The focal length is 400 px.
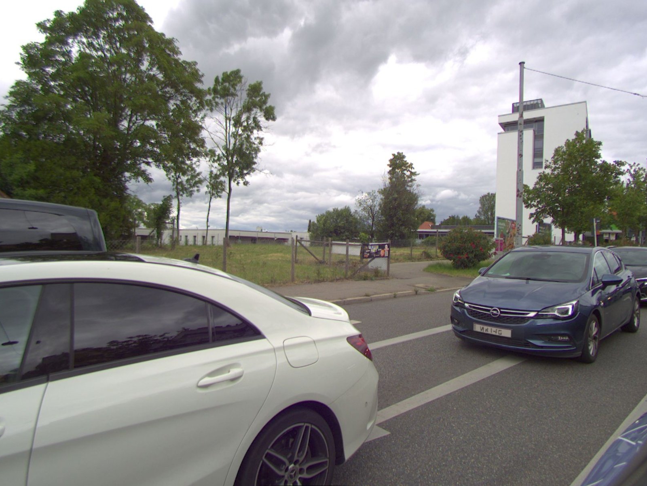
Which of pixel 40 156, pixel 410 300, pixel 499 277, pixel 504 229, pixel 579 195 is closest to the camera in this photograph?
pixel 499 277

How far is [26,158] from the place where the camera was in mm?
19770

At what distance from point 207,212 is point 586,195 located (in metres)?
31.6

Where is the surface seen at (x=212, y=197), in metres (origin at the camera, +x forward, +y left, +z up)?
(40.10, 11.19, 4.39)

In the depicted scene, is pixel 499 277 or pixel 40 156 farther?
pixel 40 156

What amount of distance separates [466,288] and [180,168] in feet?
94.6

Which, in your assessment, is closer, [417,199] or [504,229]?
[504,229]

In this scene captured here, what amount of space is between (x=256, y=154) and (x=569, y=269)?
1093 inches

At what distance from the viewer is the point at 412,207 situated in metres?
60.4

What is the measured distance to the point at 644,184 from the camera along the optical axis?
4524cm

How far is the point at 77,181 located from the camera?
21.4 m

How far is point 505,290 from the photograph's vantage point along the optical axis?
18.2ft

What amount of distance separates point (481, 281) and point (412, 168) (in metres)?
61.5

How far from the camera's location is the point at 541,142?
73.0 meters

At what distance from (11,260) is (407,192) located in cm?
6074

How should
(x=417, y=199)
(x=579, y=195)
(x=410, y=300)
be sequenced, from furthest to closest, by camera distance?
(x=417, y=199) → (x=579, y=195) → (x=410, y=300)

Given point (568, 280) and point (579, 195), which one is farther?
point (579, 195)

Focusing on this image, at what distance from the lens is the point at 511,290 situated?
5485 mm

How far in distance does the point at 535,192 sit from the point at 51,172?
30.5m

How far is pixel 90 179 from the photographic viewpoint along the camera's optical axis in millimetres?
22140

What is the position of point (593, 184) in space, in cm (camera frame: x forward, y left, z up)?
(2617, -1717, 358)

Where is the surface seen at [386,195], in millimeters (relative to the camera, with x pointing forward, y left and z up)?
(61709, -9633, 7070)

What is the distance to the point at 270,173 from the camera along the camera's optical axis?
33.9m
